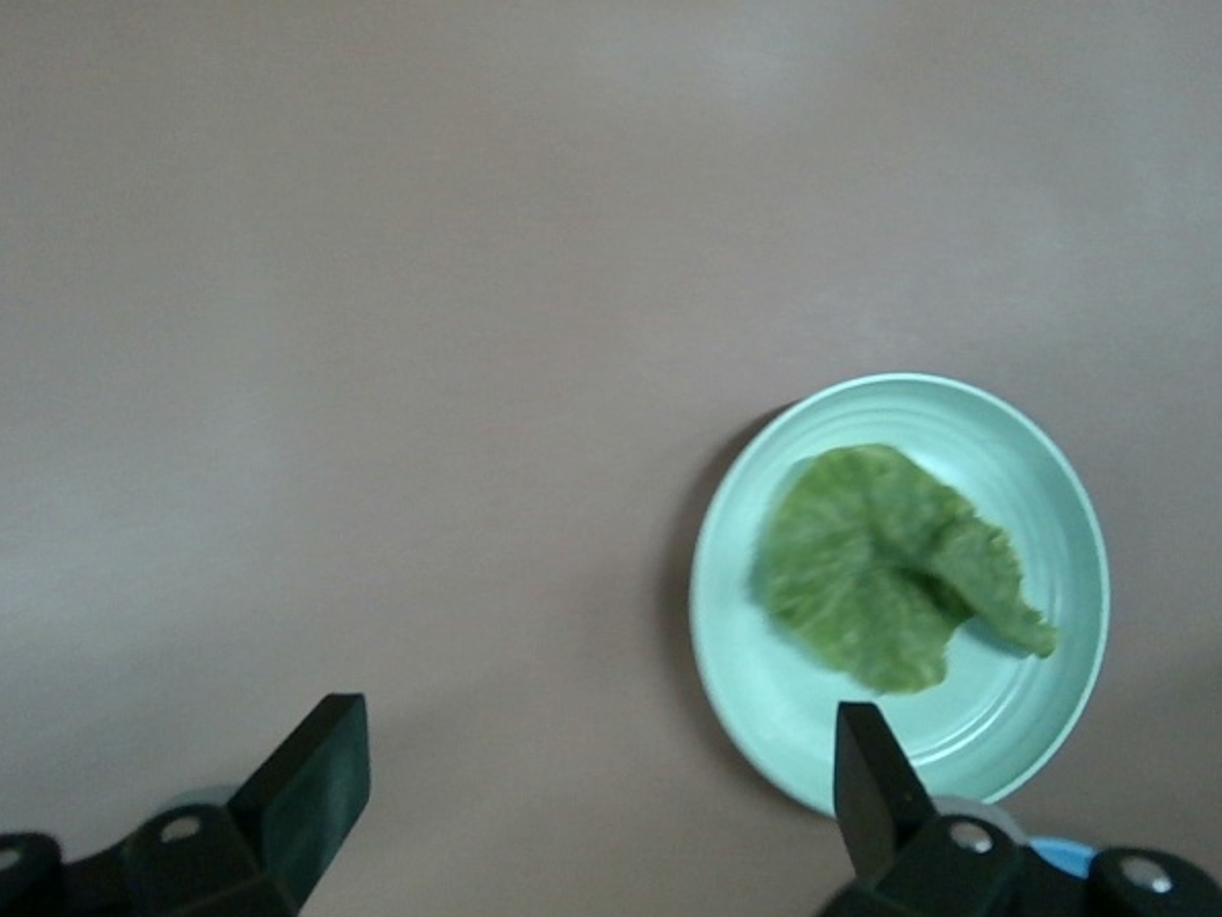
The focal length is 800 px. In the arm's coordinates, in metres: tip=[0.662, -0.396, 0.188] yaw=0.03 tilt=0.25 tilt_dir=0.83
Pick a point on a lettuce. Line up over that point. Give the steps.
Lettuce: at (882, 565)
Going straight down, the gripper lands at: (555, 621)
Offset right in the image ≈ 0.148 m
Offset up in the image ≈ 0.021 m
Image right, in the arm's axes = (cos(yaw), sin(yaw)) = (cos(0.03), sin(0.03)) = (1.000, 0.030)
Image up, in the arm's axes = (-sin(yaw), cos(yaw)) = (-0.030, 1.000)
Move = offset right × image right + offset up × image up = 0.148 × (1.000, 0.030) + 0.021 × (-0.030, 1.000) = (0.147, 0.025) m
New position = tip + move = (0.662, -0.396) + (0.147, 0.025) = (0.809, -0.371) m
Distance to move = √(0.147² + 0.025²) = 0.149 m
Lined up before the move (within 0.02 m)? 0.149 ≥ 0.02, so no
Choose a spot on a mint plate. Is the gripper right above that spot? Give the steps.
Mint plate: at (737, 655)
Going straight down, the gripper lands at: (555, 621)
Offset right in the image ≈ 0.080 m
Offset up in the image ≈ -0.017 m
Image right, in the arm's axes = (cos(yaw), sin(yaw)) = (cos(0.03), sin(0.03)) = (1.000, 0.030)
Image up, in the arm's axes = (-sin(yaw), cos(yaw)) = (-0.030, 1.000)
Move = offset right × image right + offset up × image up = 0.080 × (1.000, 0.030) + (-0.017) × (-0.030, 1.000) = (0.081, -0.015) m
New position = tip + move = (0.662, -0.396) + (0.081, -0.015) = (0.743, -0.411) m
Distance to move = √(0.081² + (-0.015)²) = 0.082 m
Lined up (within 0.02 m)? 0.082 ≥ 0.02, so no
